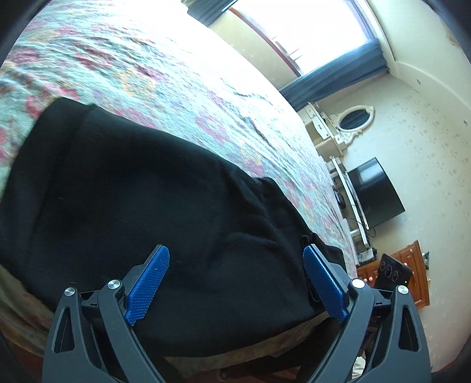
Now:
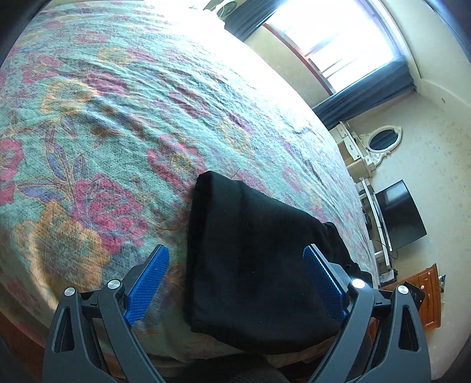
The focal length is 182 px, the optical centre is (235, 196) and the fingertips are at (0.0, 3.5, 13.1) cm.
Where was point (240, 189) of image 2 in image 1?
[88, 110]
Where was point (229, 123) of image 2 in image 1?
[133, 72]
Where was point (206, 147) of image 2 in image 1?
[88, 89]
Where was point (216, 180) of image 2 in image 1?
[59, 102]
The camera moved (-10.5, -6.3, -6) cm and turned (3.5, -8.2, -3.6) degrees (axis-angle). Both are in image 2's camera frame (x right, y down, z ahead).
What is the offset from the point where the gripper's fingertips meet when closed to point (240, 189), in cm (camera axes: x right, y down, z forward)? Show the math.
Match in image 1: (88, 110)
Lens distortion: too large to triangulate
Estimated depth ≈ 16.9 cm
Right of the camera = (x − centre x) × depth ÷ focal length = (240 − 235) × 16.9 ÷ 182 = 0.5 cm
Down from the camera = (y − centre y) × depth ÷ focal length = (189 − 196) × 16.9 ÷ 182 = -0.6 cm
From the fingertips = (right, down, depth) − fingertips = (0.5, -0.6, 16.9) − (0.0, 3.5, 13.1) = (0.5, -4.1, 3.8) cm
Would closing now pinch that exact spot? no
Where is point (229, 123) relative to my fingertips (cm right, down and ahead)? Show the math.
Match in image 1: (133, 72)
Lens distortion: too large to triangulate
Estimated depth ≈ 28.4 cm
Right of the camera ≈ -1.1 cm
Down from the camera ≈ -12.1 cm
From the fingertips = (right, down, depth) − fingertips = (-1.1, -12.1, 28.4) − (0.0, 3.5, 13.1) = (-1.1, -15.6, 15.3) cm
Would closing now pinch that exact spot? no
